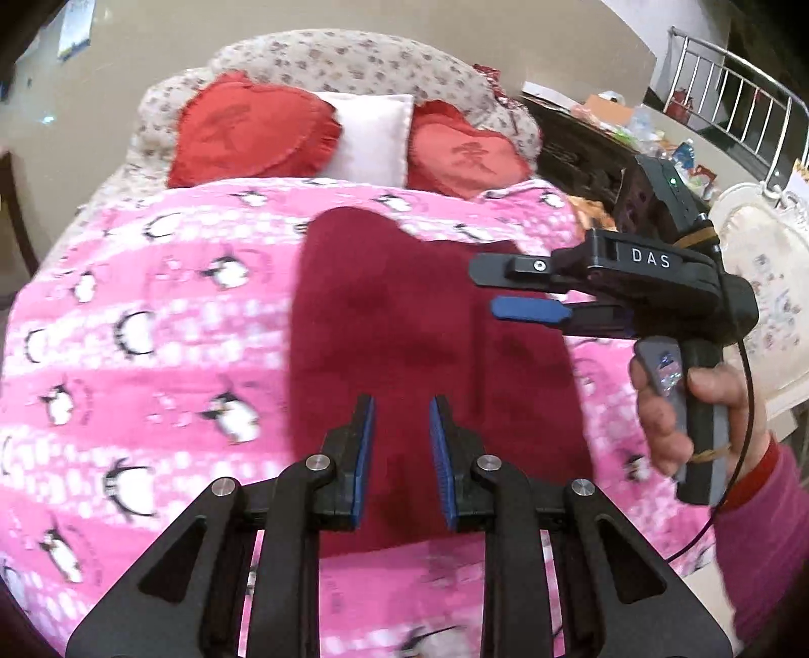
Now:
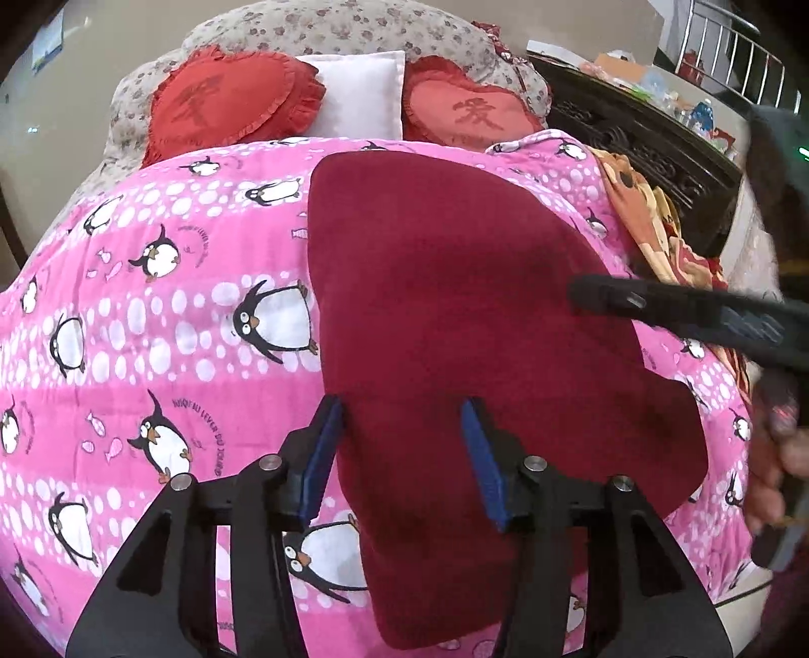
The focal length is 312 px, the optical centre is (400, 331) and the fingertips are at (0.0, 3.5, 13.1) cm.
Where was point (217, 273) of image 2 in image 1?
[284, 289]
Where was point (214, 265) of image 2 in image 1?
[280, 283]
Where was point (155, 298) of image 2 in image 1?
[228, 303]
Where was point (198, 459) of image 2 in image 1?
[266, 426]
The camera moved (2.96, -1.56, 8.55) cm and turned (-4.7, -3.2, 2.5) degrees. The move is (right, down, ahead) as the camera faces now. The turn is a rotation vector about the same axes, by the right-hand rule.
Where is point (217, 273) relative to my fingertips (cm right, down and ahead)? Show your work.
Same point in image 1: (284, 289)
Lens distortion: too large to triangulate
Depth ~ 17.9 cm
Right of the camera ~ -12.2 cm
Down from the camera ~ -3.9 cm
Offset = (right, down, depth) - fingertips = (-12.2, -3.9, 17.9) - (0.0, 3.5, 13.1) = (-12.2, -7.4, 4.8) cm
If I closed now, would that point be between the fingertips? no
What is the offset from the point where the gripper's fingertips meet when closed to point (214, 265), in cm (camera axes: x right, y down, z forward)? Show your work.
Same point in image 1: (280, 283)
Lens distortion: too large to triangulate
Depth ~ 18.1 cm
Right of the camera ~ -12.6 cm
Down from the camera ~ -4.4 cm
Offset = (right, down, depth) - fingertips = (-12.6, -4.4, 18.1) - (0.0, 3.5, 13.1) = (-12.6, -7.9, 5.0) cm
If I closed now, would that point be between the fingertips? no
